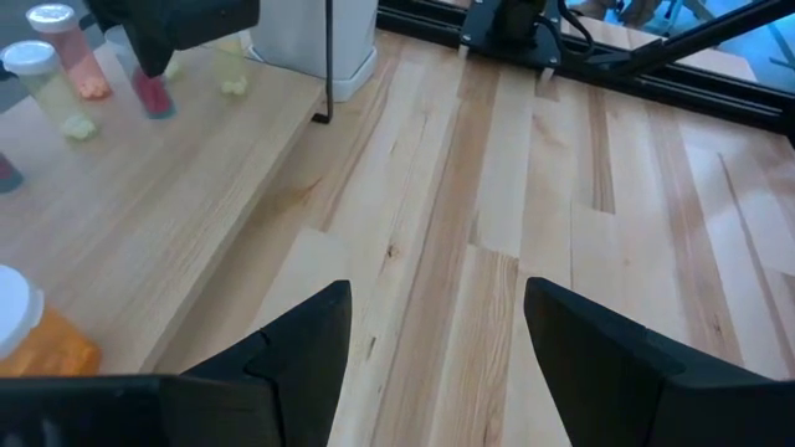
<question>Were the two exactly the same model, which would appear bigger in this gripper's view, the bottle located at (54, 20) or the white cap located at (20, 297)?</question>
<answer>The white cap.</answer>
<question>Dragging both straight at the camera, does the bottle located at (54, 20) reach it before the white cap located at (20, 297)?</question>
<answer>No.</answer>
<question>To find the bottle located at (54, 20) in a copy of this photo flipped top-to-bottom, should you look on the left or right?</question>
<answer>Left.</answer>
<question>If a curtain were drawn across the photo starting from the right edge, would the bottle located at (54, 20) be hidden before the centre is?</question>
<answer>No.</answer>
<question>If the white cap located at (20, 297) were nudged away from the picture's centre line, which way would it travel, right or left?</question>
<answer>Left.</answer>
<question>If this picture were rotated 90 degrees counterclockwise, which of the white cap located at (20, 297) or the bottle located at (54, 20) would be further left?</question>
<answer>The bottle.</answer>
